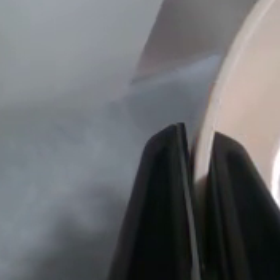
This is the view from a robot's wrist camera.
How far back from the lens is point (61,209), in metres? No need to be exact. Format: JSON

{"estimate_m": 0.75}

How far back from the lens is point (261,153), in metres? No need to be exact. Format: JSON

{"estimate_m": 0.16}

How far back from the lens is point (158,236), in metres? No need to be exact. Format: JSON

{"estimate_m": 0.09}

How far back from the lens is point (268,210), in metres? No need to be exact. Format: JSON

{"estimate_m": 0.09}

